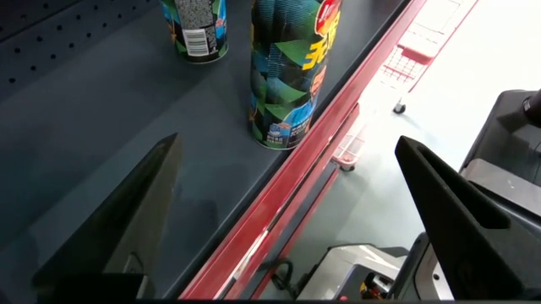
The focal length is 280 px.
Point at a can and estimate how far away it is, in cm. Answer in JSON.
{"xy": [293, 24], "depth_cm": 17.1}
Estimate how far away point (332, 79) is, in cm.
34.8
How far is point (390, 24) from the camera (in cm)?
42.0
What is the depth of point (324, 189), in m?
1.220
